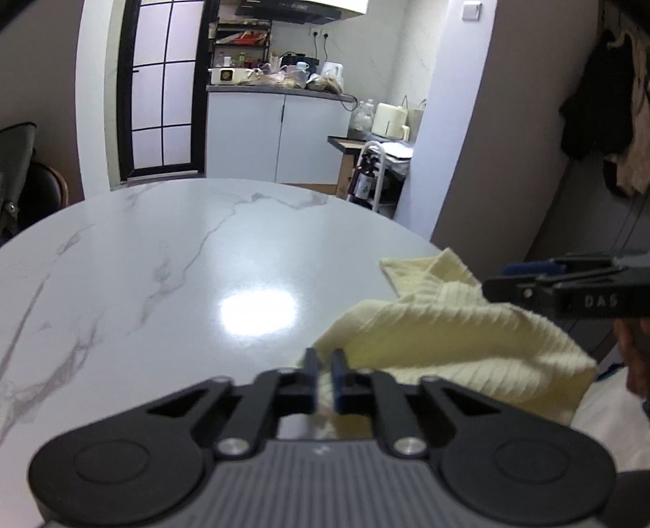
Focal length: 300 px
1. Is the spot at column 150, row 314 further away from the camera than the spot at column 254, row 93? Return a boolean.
false
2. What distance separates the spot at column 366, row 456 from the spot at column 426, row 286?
about 0.193 meters
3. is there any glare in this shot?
yes, there's a bright reflection of light on the shiny tabletop.
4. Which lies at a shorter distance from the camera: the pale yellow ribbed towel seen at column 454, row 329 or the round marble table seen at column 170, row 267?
the pale yellow ribbed towel
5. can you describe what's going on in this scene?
a black gripper is reaching toward a yellow ribbed cloth at the edge of a round white marble-patterned table, with another black device on the right. behind it there's a kitchen area with pale cabinets, a cluttered counter and a black-framed door with frosted-looking panes. some clothes are hanging on the right side.
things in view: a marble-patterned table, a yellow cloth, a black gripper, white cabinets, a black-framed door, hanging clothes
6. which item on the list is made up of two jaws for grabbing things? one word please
gripper
